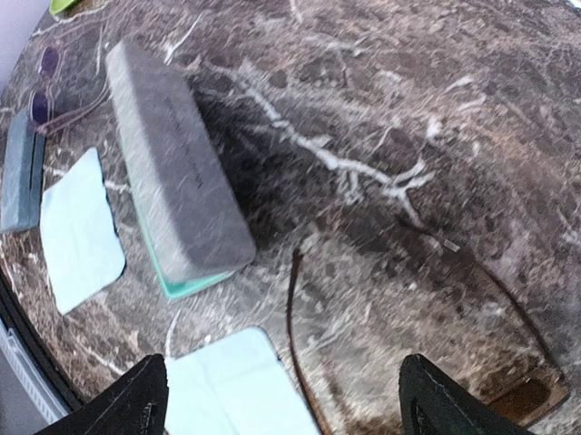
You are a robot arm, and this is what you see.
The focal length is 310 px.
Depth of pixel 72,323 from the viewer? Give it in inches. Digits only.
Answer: 10.5
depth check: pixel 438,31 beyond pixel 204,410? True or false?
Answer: False.
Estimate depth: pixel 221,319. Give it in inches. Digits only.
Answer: 8.3
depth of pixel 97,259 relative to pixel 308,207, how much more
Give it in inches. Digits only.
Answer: 2.3
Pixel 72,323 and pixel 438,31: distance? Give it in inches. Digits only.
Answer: 16.8
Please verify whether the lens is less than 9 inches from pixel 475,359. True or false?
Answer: True.
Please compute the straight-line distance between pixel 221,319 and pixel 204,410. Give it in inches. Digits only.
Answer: 3.2
